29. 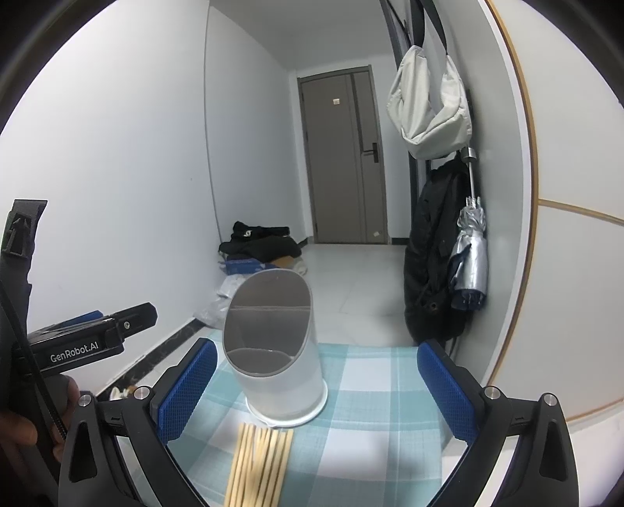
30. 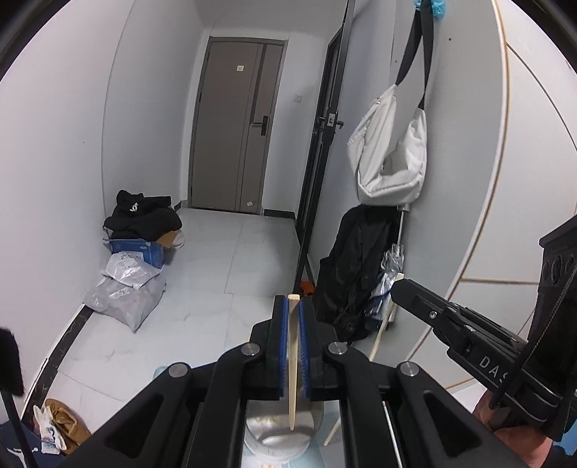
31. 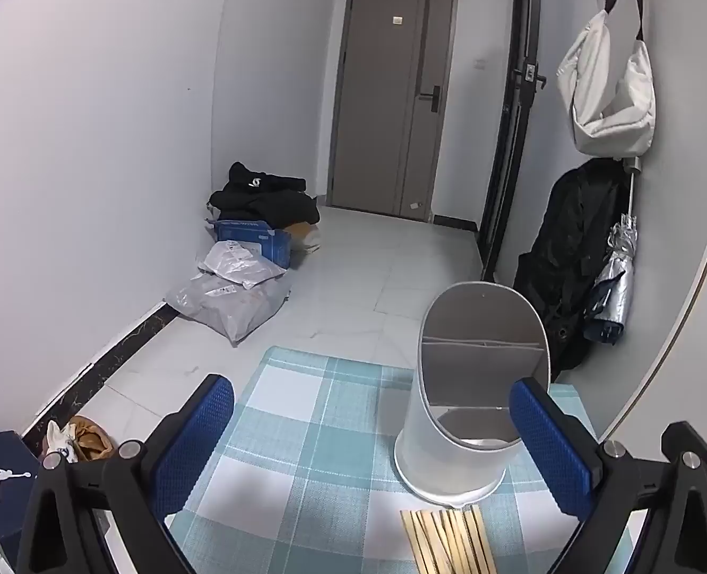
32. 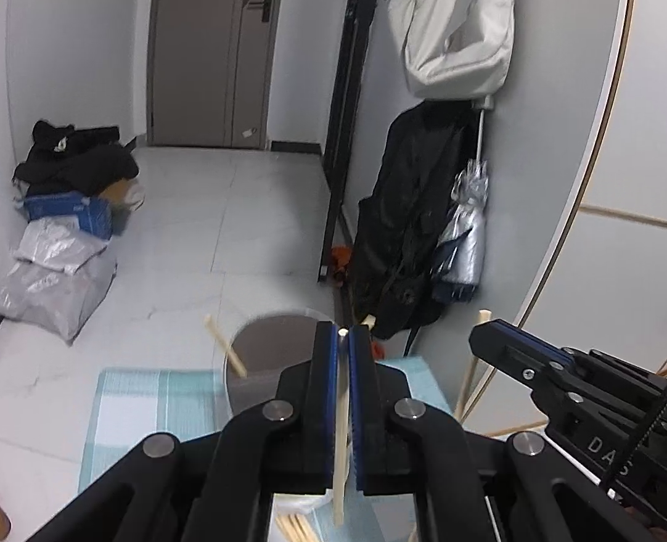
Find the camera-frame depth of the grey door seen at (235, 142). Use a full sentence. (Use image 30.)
The grey door seen at (235, 142) is at a depth of 90.6 inches.
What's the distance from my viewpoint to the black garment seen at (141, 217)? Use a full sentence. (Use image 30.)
The black garment seen at (141, 217) lies at roughly 42.6 inches from the camera.
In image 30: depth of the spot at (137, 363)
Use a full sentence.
The image puts the spot at (137, 363) at a depth of 28.0 inches.
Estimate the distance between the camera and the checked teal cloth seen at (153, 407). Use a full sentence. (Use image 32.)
The checked teal cloth seen at (153, 407) has a depth from the camera of 15.8 inches.
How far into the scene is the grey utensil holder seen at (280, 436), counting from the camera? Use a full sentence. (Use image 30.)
The z-distance from the camera to the grey utensil holder seen at (280, 436) is 8.7 inches.
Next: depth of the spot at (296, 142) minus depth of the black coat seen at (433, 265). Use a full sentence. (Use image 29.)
The range offset of the spot at (296, 142) beyond the black coat seen at (433, 265) is 75.8 inches.
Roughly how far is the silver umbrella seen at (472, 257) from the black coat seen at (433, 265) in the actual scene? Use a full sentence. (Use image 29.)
The silver umbrella seen at (472, 257) and the black coat seen at (433, 265) are 4.1 inches apart.
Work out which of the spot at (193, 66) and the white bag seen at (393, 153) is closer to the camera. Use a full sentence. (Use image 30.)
Comparing how far the spot at (193, 66) and the white bag seen at (393, 153) are from the camera, the nearer is the white bag seen at (393, 153).
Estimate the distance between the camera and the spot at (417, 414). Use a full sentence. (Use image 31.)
The scene depth at the spot at (417, 414) is 9.0 inches.
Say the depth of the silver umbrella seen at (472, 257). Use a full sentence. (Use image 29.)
Along the camera's viewing axis, the silver umbrella seen at (472, 257) is 15.6 inches out.
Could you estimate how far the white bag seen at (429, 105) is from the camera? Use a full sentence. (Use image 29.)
The z-distance from the camera to the white bag seen at (429, 105) is 16.1 inches.
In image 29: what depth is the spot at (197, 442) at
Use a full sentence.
The spot at (197, 442) lies at roughly 9.0 inches from the camera.
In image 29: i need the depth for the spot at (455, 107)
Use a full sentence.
The camera sees the spot at (455, 107) at a depth of 13.3 inches.
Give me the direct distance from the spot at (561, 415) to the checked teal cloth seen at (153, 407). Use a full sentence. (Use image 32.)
distance from the spot at (561, 415) to the checked teal cloth seen at (153, 407) is roughly 16.9 inches
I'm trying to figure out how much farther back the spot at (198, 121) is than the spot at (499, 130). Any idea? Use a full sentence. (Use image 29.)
The additional distance from the camera to the spot at (198, 121), beyond the spot at (499, 130), is 34.0 inches.
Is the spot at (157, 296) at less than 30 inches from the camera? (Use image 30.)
No.
